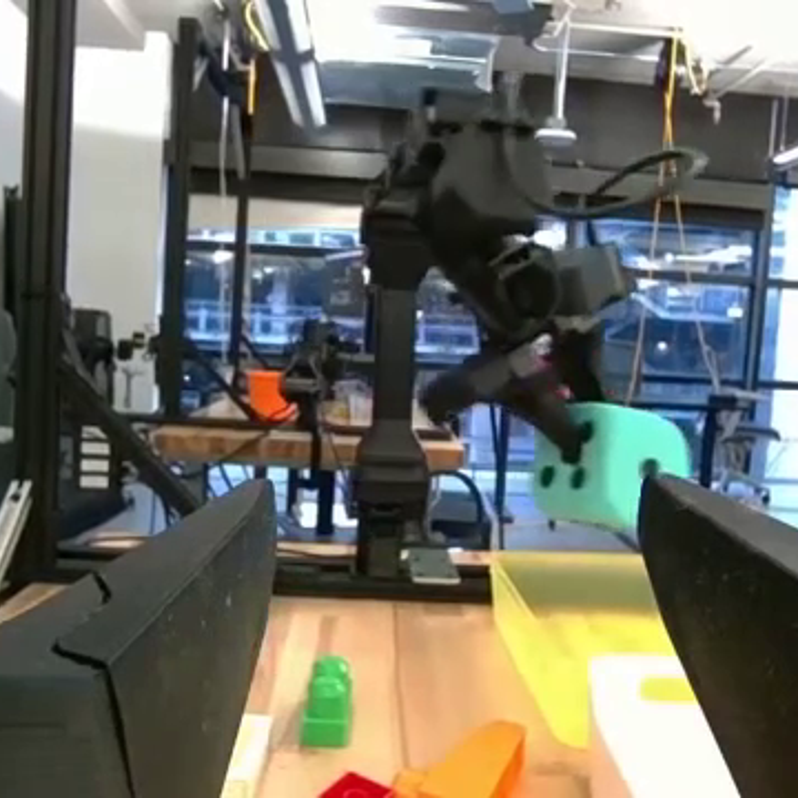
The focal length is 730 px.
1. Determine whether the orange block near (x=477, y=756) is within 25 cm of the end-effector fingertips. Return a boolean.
false
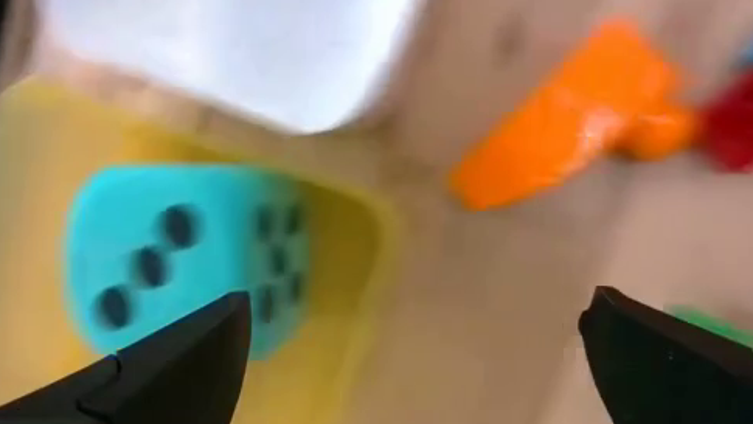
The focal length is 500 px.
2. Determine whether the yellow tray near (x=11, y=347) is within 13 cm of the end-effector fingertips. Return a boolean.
false
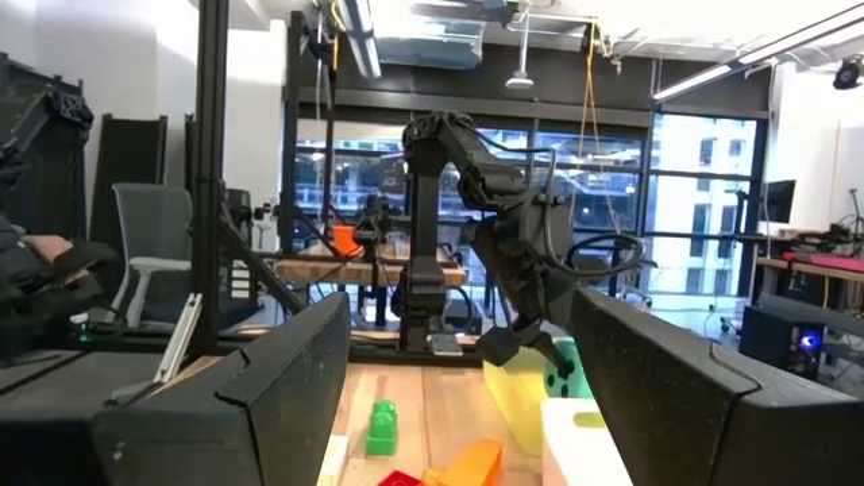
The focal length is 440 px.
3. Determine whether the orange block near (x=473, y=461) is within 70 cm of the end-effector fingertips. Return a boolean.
true
